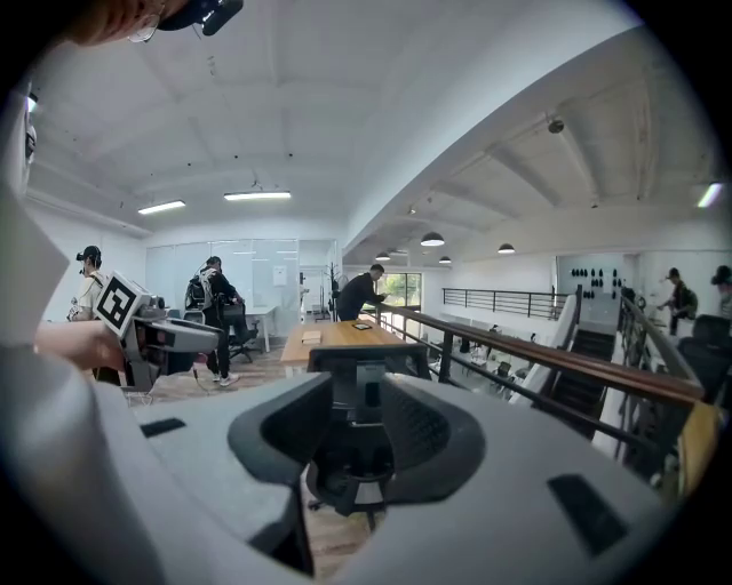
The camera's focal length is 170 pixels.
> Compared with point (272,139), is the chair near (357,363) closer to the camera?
Yep
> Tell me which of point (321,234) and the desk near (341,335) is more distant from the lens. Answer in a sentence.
I think point (321,234).
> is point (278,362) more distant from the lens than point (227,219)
Nope
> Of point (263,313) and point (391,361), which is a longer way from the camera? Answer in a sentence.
The farther one is point (263,313).
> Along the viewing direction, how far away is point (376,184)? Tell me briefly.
Approximately 6.5 ft.
